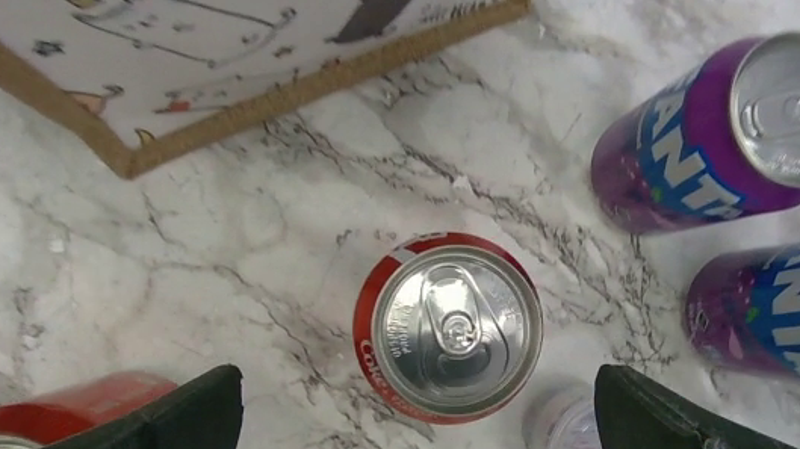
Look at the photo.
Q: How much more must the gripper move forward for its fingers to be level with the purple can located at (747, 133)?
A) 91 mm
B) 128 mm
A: A
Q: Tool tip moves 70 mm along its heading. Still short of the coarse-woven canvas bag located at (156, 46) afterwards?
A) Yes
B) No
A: A
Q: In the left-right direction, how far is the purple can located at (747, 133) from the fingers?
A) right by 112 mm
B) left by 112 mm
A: A
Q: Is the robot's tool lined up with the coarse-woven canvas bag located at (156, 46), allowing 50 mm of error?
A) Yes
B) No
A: B
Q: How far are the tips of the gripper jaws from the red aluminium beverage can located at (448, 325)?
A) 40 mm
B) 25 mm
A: A
